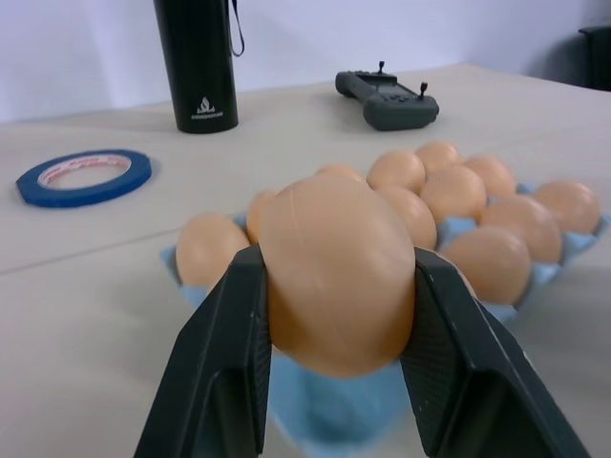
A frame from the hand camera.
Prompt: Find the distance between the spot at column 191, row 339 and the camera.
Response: 0.066 m.

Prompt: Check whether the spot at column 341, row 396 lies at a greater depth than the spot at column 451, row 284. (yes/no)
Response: Yes.

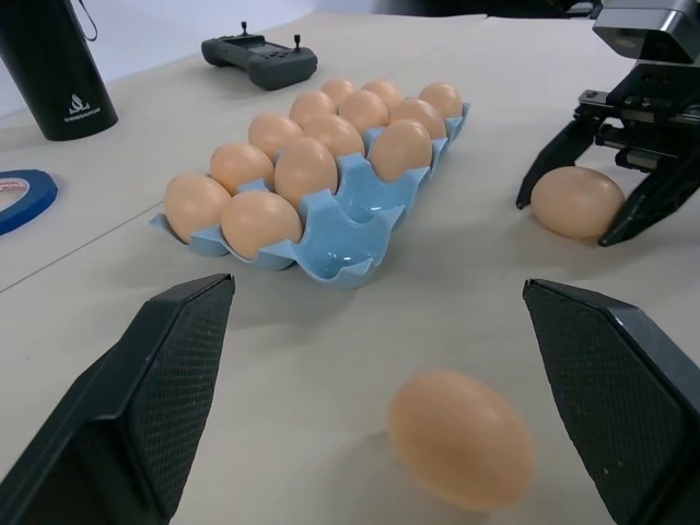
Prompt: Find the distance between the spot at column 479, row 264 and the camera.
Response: 0.226 m.

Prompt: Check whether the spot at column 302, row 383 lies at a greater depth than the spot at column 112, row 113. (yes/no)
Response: No.

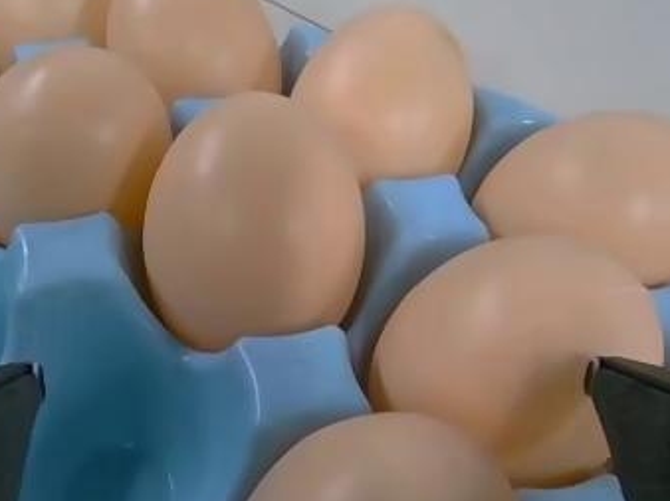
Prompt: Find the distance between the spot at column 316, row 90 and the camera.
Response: 0.156 m.

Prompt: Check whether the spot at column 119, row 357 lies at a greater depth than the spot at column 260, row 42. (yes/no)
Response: No.

